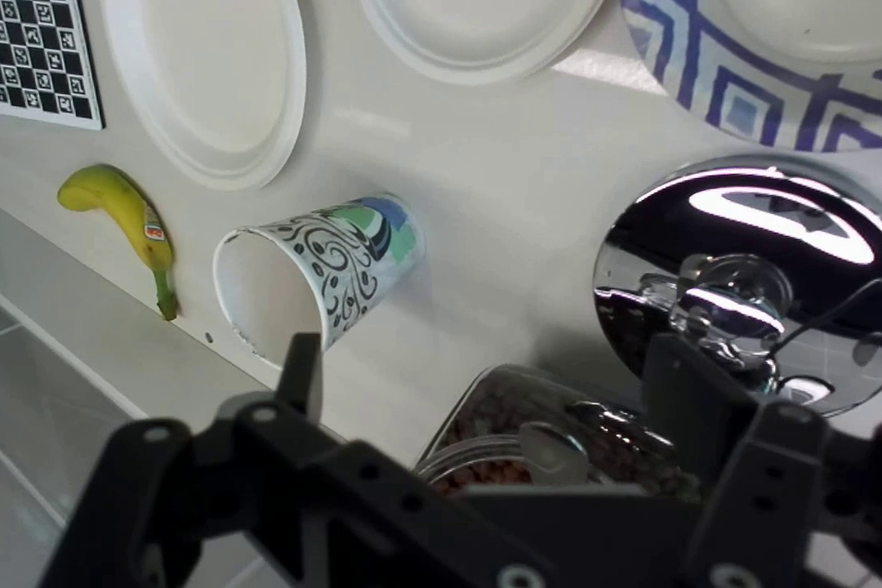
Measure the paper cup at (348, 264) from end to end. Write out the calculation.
True size ≈ 13.2 cm
Endpoints: (222, 310), (423, 237)
Apparent size = √((423 - 222)² + (310 - 237)²) = 214 px
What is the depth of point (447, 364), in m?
0.418
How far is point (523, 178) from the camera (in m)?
0.327
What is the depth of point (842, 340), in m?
0.254
